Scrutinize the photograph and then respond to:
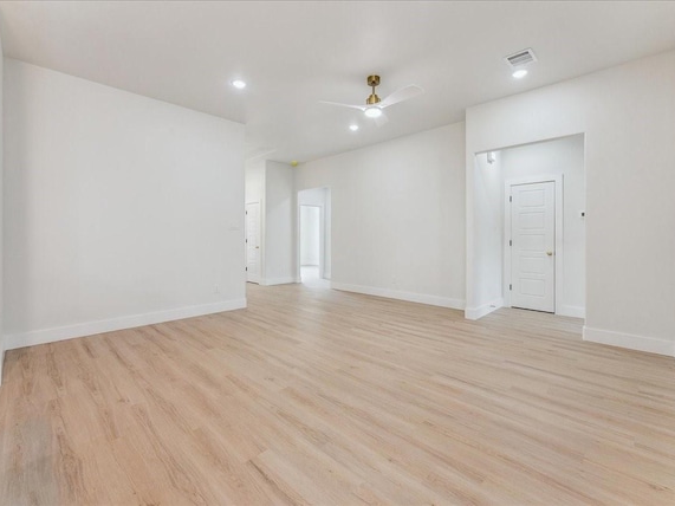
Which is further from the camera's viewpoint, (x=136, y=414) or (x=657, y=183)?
(x=657, y=183)

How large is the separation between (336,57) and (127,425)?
11.9 ft

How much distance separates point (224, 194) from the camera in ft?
16.8

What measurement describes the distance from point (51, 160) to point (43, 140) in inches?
8.7

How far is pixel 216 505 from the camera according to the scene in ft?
4.61

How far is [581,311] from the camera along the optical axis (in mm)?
4843

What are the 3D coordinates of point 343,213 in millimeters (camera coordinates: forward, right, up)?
(7228, 132, 895)

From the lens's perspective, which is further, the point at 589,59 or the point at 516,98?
the point at 516,98

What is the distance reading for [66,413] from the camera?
2.15 m

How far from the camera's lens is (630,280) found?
3461 mm

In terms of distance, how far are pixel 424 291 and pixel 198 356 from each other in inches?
158

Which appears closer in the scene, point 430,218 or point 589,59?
point 589,59

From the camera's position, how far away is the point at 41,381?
2.62 m

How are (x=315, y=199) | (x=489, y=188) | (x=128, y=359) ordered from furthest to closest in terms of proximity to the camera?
(x=315, y=199)
(x=489, y=188)
(x=128, y=359)

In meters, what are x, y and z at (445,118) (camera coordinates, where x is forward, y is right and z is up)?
(5.11, 1.71, 2.13)

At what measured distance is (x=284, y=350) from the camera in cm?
338

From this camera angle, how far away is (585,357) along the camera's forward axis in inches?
126

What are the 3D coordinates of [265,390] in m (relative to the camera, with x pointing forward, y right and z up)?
(2.48, -0.56, -1.06)

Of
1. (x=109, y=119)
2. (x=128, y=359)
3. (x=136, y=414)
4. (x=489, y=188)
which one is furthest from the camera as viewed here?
(x=489, y=188)

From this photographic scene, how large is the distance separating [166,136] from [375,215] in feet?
12.9

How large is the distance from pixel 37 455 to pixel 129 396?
2.18 ft

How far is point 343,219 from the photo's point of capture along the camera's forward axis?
7.24 meters

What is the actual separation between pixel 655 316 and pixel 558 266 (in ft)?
5.96
